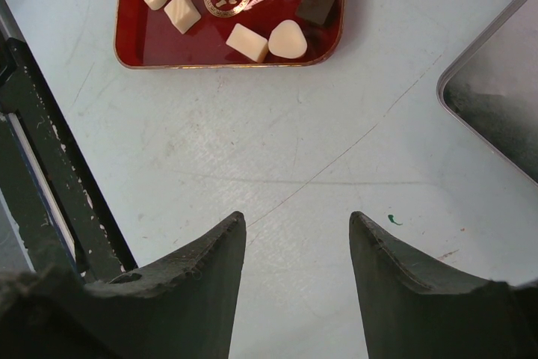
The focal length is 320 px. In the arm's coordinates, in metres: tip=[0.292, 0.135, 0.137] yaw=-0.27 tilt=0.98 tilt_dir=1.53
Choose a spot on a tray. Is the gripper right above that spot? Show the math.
Tray: at (152, 46)
Spot straight below the gripper: (347, 208)
Error right in the image ≈ -0.203 m
Error up in the image ≈ 0.171 m
Image right, in the arm's axes = (cos(yaw), sin(yaw)) = (cos(-0.27), sin(-0.27)) = (0.964, -0.267)
Image up, in the arm's axes = (-sin(yaw), cos(yaw)) = (0.267, 0.964)
Move = error right × image right + error up × image up = -0.203 × (0.964, -0.267) + 0.171 × (0.267, 0.964) = (-0.150, 0.219) m
Target = tip + move = (0.292, 0.135) + (-0.150, 0.219) = (0.142, 0.354) m
Length of the move = √((-0.150)² + 0.219²) = 0.265 m
Lined up (within 0.02 m)? 0.265 ≥ 0.02, so no
